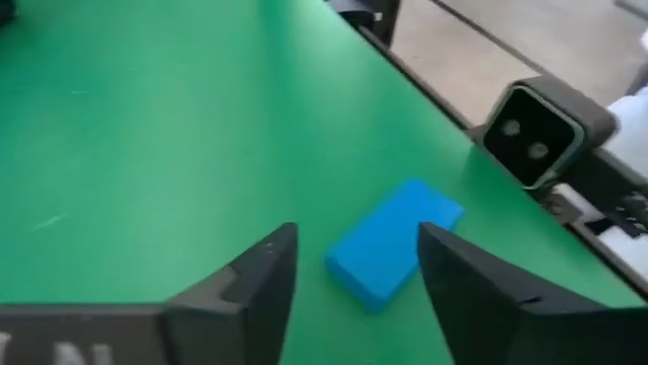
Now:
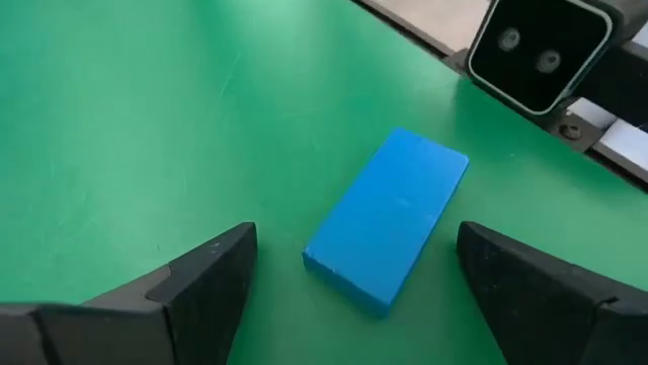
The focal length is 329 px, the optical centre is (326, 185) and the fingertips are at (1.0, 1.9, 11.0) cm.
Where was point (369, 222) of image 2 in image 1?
[377, 242]
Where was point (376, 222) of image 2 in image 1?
[383, 243]
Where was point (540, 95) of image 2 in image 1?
[530, 174]
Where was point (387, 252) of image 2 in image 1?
[387, 265]
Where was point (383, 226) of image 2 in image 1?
[387, 247]
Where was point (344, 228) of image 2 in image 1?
[358, 242]
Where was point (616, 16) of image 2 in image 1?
[586, 129]
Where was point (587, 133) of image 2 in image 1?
[567, 211]
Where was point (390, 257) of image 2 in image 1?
[389, 268]
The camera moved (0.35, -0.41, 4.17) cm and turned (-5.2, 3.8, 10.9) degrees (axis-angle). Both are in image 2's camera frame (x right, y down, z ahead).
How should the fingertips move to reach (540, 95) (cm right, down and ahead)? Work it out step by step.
Match in image 1: (530, 174)
Lens distortion: small
With the camera's turn undone = (530, 174) rotated by (5.2, -3.8, -10.9) degrees = (495, 110)
Parallax in x = 495 - 540 = -45 px
Pixels from centre = 495 - 326 = 169 px
Depth = (focal length × move right - pixels from centre × move ahead) / parallax = (329 × 0.35 - 169 × 4.17) / (-45) = (115.15 - 704.73) / (-45) = -589.58 / (-45) = 13.1 cm
Right of the camera = (x - centre x) × depth / focal length = (540 - 326) × 13.1 / 329 = 8.5 cm
Down from the camera = (y - centre y) × depth / focal length = (95 - 185) × 13.1 / 329 = -3.6 cm
Offset = (right, down, depth) - fingertips = (8.5, -3.6, 13.1) - (1.0, 1.9, 11.0) = (7.5, -5.5, 2.1) cm
Between the fingers? no
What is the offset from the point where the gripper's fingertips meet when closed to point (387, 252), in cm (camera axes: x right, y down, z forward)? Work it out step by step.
Match in image 1: (387, 265)
Lens distortion: small
With the camera's turn undone = (387, 265) rotated by (5.2, -3.8, -10.9) degrees = (375, 223)
Parallax in y = 223 - 252 = -29 px
Pixels from centre = 223 - 185 = 38 px
Depth = (focal length × move down - pixels from centre × move ahead) / parallax = (329 × (-0.41) - 38 × 4.17) / (-29) = (-134.89 - 158.46) / (-29) = -293.35 / (-29) = 10.1 cm
Right of the camera = (x - centre x) × depth / focal length = (387 - 326) × 10.1 / 329 = 1.9 cm
Down from the camera = (y - centre y) × depth / focal length = (252 - 185) × 10.1 / 329 = 2.1 cm
Offset = (right, down, depth) - fingertips = (1.9, 2.1, 10.1) - (1.0, 1.9, 11.0) = (0.9, 0.2, -0.9) cm
Between the fingers? yes
